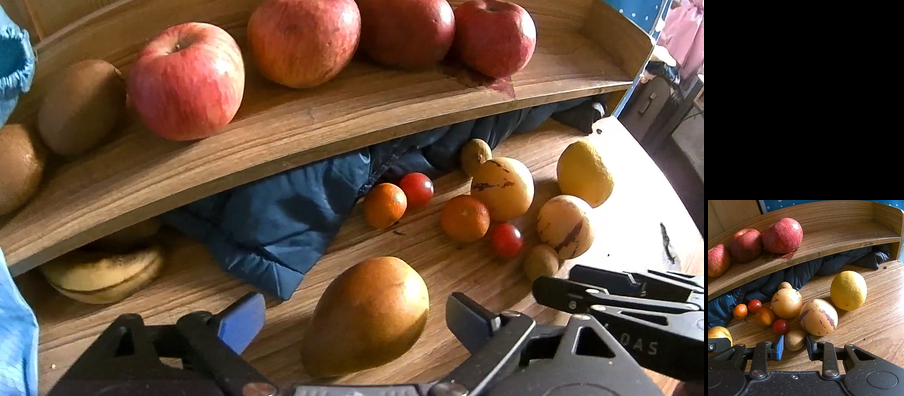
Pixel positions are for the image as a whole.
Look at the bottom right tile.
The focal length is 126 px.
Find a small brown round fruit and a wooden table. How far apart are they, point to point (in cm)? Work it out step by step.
Small brown round fruit: pixel (794, 339), depth ~ 15.0 cm
Wooden table: pixel (877, 325), depth ~ 15.3 cm
Offset across the image ~ 12.1 cm
Depth offset = 15.3 - 15.0 = 0.3 cm
Distance = sqrt(offset across the image**2 + depth offset**2) = sqrt(12.1**2 + 0.3**2) = 12.1 cm
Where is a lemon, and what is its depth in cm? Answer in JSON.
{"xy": [848, 290], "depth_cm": 15.0}
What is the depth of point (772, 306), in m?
0.183
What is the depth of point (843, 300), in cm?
15.8
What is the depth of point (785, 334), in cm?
17.2
